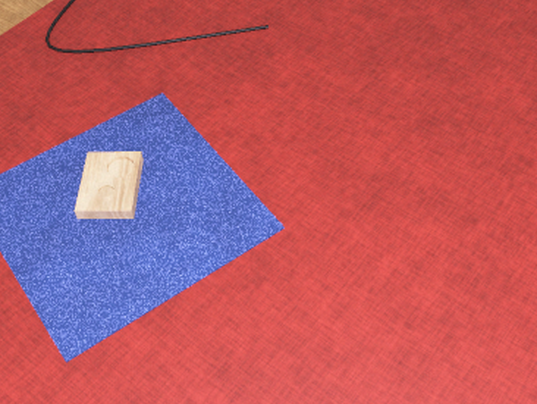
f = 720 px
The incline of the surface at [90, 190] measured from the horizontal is 1°.
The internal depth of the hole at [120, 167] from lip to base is 0.2 in.
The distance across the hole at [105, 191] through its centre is 0.7 in.
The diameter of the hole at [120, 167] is 1.3 in.
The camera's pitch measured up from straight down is 37°.
